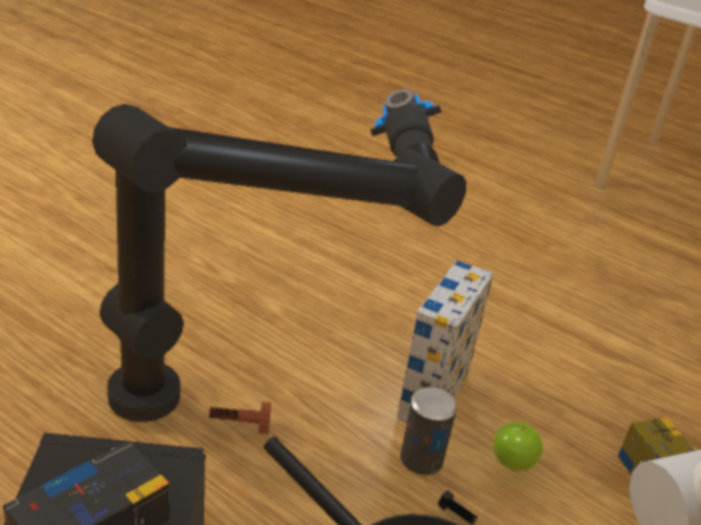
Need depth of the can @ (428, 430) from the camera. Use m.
1.20 metres
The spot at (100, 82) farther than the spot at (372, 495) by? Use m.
1.08 metres
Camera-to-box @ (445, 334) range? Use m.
1.22 metres
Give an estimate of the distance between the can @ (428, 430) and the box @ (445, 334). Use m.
0.14 metres
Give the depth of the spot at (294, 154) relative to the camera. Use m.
1.15 metres
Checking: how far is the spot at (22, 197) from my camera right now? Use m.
1.77 metres
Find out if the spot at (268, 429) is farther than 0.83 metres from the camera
Yep
